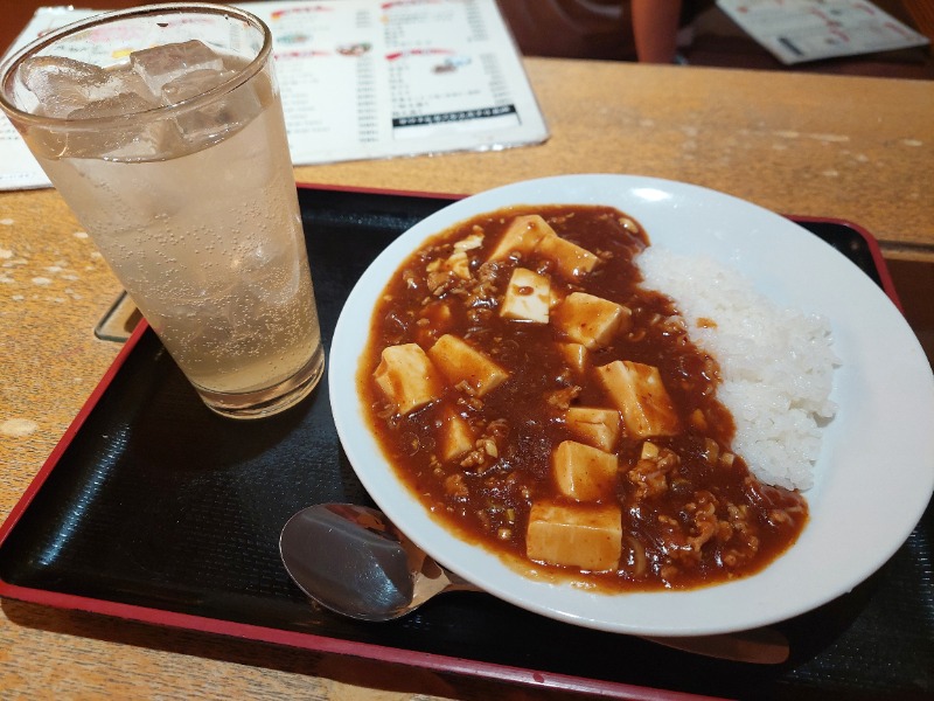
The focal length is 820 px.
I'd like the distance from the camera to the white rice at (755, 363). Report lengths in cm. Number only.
32.9
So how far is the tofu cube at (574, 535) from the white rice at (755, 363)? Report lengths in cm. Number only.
11.7
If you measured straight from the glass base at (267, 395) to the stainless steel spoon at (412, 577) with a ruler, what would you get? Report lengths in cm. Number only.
10.4
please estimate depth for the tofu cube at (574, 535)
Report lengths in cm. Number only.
26.3
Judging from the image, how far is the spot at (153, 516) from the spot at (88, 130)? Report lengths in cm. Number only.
13.9
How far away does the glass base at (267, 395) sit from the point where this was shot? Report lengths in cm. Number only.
33.5
